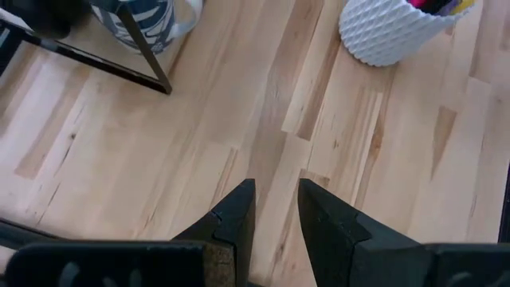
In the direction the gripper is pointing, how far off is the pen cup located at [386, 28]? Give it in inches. 9.8
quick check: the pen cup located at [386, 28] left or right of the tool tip right
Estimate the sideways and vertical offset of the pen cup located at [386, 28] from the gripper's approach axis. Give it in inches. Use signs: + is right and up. (5.9, 3.3)
